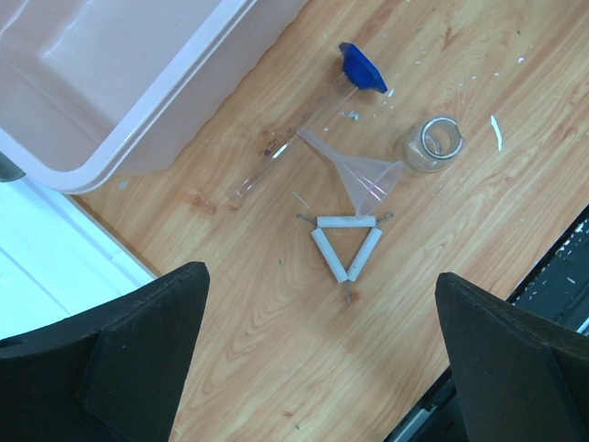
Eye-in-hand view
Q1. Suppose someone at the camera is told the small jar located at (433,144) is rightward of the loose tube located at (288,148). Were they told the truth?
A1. yes

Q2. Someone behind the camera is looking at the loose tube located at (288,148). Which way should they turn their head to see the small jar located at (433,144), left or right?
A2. right

